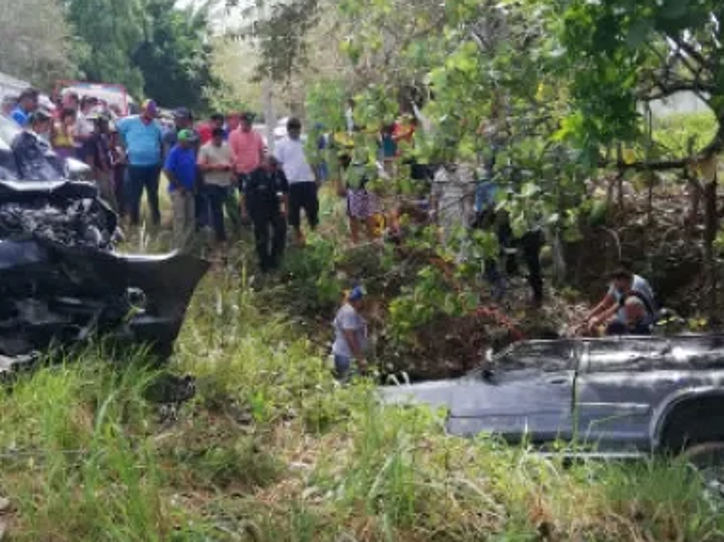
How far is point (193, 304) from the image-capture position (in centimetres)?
470

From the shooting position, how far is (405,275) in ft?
15.0

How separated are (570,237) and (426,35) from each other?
65.1 inches

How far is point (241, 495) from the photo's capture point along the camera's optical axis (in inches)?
124

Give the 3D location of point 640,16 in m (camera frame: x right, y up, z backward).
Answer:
(0.97, 0.89, -3.43)

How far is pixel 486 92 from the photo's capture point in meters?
4.37

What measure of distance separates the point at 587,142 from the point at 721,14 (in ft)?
2.21

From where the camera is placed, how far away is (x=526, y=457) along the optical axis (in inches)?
135

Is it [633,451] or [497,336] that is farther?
[497,336]

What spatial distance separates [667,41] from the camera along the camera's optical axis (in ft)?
13.0

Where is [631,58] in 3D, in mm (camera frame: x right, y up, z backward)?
(1047, 833, -3838)

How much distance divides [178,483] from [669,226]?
7.98 ft

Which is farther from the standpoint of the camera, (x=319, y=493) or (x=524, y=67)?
(x=524, y=67)

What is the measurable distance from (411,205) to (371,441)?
5.25ft

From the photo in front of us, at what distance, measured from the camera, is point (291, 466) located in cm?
333

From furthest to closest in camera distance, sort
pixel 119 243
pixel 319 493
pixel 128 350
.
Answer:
pixel 119 243 > pixel 128 350 > pixel 319 493

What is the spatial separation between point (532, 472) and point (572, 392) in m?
0.38

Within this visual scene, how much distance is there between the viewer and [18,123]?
4.91 metres

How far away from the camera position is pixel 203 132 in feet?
17.7

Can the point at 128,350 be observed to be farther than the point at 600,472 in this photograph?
Yes

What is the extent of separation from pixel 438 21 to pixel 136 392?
9.24 ft

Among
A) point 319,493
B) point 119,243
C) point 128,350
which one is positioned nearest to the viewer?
point 319,493

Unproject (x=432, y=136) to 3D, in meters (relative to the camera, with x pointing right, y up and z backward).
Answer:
(0.32, 0.62, -4.43)
